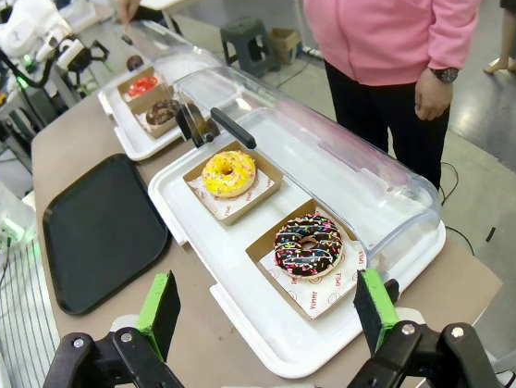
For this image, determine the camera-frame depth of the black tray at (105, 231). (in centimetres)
57.9 cm
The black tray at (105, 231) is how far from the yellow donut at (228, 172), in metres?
0.275 m
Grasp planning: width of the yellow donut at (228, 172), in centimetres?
9.1 cm
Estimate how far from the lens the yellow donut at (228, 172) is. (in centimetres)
58.1 cm
